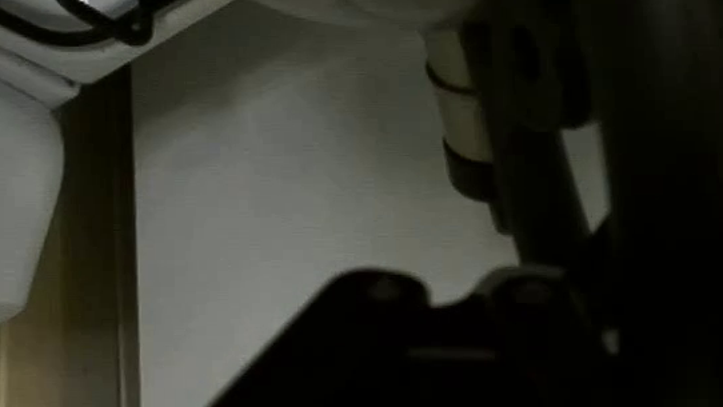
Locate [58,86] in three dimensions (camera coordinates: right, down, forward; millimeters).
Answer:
(-146, -58, 492)

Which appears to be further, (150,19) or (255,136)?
(255,136)

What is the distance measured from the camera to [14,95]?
1.574 ft

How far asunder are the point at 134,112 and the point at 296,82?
0.394 feet

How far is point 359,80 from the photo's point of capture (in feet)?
1.678

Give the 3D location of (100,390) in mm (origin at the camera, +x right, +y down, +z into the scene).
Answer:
(-146, 105, 582)

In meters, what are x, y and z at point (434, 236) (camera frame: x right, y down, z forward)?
(0.035, 0.016, 0.464)

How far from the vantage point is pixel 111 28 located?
1.387 ft

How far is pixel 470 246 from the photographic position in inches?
17.75

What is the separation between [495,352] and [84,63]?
0.400 meters

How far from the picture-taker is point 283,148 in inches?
20.82

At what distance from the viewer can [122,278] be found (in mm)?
601

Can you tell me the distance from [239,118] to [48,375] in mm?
174

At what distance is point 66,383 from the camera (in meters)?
0.566

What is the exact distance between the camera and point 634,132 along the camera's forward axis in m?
0.116

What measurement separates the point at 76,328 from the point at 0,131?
15.1 centimetres

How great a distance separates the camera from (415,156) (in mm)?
481

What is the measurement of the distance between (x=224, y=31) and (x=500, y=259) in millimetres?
230

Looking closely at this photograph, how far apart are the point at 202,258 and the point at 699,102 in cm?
44.8
